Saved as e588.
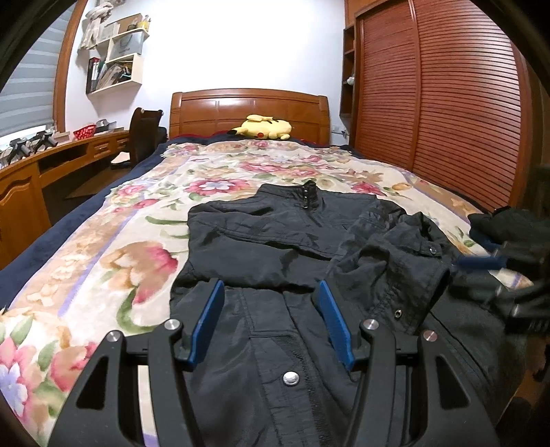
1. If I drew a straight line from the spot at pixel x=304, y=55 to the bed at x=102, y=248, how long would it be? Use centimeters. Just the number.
219.7
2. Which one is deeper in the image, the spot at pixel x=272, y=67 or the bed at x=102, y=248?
spot at pixel x=272, y=67
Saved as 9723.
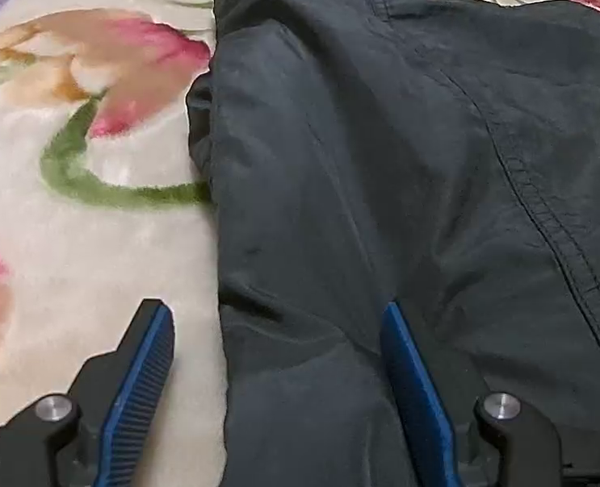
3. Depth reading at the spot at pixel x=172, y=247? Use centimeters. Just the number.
16.1
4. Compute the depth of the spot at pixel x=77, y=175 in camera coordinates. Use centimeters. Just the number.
18.1
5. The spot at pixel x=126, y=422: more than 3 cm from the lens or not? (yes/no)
yes
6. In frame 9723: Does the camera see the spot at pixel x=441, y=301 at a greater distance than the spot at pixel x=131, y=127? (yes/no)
no
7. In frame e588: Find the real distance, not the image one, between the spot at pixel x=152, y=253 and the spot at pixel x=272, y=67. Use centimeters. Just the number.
198.7
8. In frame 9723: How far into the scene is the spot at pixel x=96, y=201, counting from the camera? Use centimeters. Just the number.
17.2
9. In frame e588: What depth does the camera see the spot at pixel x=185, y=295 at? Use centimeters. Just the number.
23.8
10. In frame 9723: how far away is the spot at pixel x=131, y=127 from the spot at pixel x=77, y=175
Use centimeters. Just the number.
4.1
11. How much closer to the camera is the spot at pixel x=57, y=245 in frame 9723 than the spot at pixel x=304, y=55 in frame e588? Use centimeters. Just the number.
137.9
